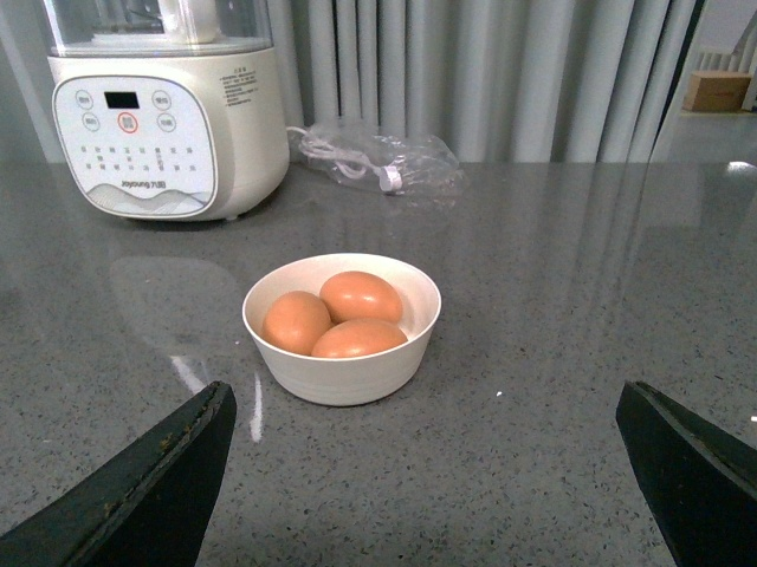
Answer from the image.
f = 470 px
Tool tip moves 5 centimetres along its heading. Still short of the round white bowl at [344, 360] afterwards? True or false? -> true
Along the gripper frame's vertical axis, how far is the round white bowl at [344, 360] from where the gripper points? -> 8.0 centimetres down
